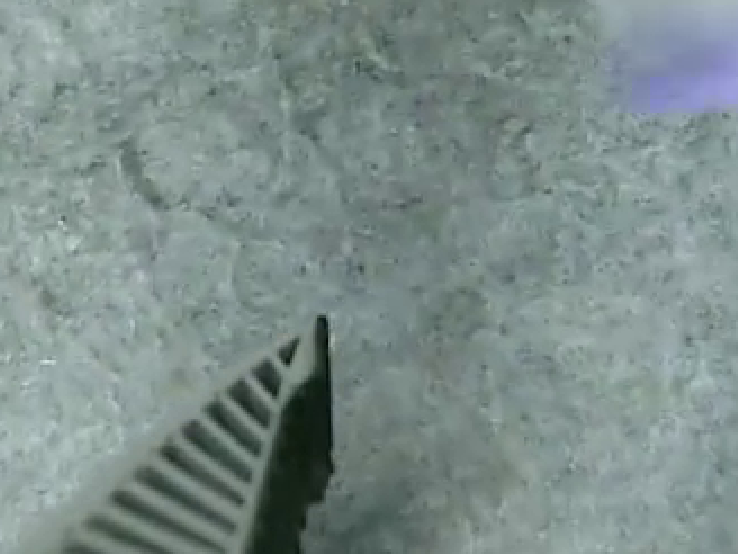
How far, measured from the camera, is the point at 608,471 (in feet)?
0.86

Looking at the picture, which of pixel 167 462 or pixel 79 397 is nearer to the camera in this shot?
pixel 167 462

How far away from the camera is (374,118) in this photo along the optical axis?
0.22 meters

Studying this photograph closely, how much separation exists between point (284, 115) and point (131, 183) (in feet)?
0.12

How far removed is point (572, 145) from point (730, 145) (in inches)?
1.37

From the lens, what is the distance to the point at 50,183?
228 millimetres

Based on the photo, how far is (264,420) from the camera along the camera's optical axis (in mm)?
110

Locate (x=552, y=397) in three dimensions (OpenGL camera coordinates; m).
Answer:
(0.045, -0.029, -0.253)

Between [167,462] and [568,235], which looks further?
[568,235]

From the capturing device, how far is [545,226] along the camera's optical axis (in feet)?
0.76

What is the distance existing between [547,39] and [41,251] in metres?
0.12

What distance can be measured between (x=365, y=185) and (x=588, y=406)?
0.262 ft

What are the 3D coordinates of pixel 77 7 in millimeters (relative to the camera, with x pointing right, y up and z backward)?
(-61, 56, -211)

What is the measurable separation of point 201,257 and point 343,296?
0.111 ft

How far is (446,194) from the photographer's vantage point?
229mm

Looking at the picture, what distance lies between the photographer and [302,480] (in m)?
0.12

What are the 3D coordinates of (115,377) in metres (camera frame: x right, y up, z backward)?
(-0.060, -0.023, -0.248)

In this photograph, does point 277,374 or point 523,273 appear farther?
point 523,273

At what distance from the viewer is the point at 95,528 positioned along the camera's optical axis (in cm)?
9.5

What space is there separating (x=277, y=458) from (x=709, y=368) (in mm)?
171

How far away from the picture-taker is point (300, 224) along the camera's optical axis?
9.13 inches
